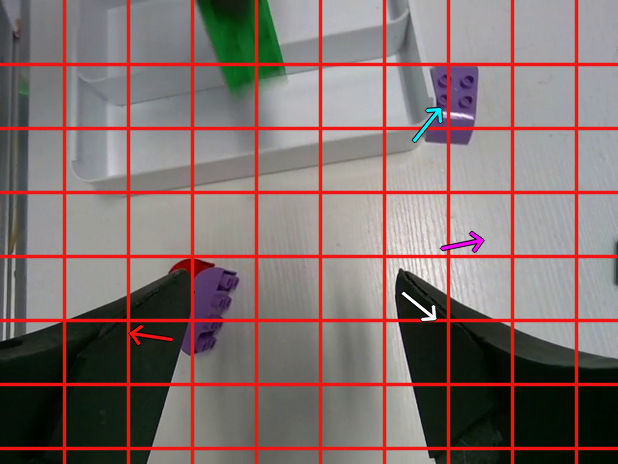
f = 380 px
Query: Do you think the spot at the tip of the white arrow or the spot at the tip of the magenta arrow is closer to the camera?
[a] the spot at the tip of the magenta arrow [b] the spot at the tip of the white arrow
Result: b
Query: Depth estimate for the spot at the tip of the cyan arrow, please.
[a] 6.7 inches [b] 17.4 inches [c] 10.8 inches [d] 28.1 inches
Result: c
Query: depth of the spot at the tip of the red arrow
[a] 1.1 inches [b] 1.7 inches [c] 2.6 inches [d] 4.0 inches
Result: d
